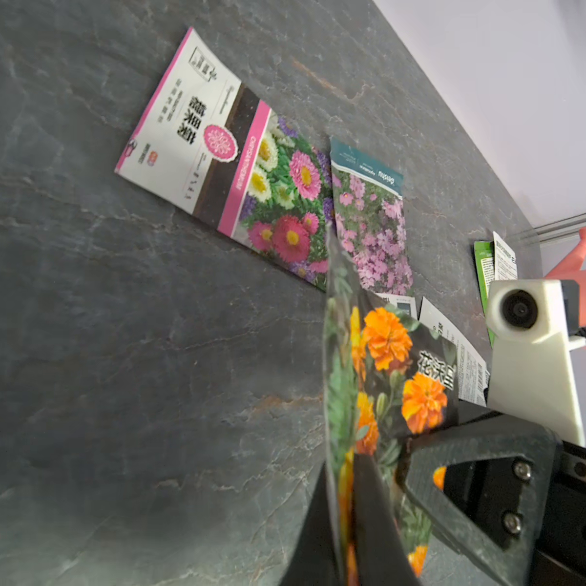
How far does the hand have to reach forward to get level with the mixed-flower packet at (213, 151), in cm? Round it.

17

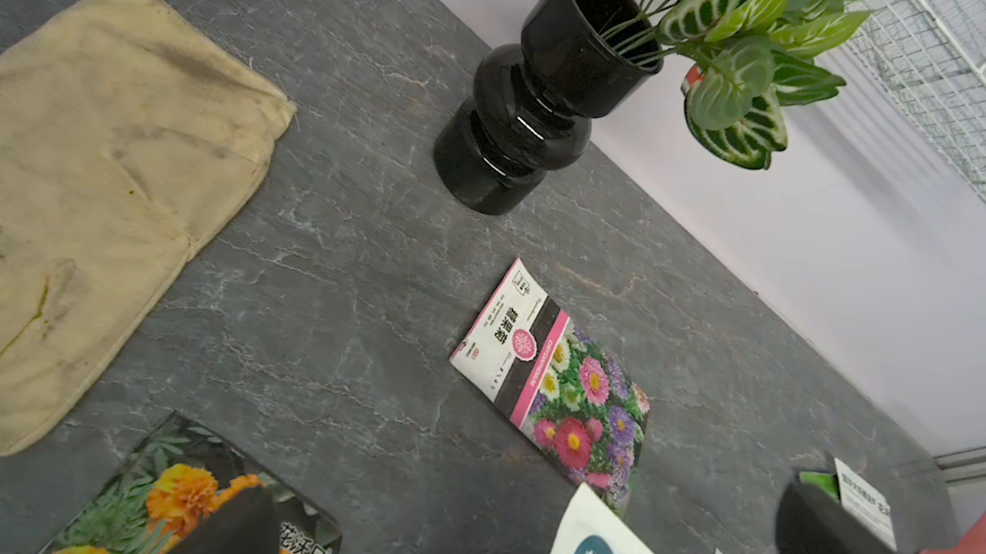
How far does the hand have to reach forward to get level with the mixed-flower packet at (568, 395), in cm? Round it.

24

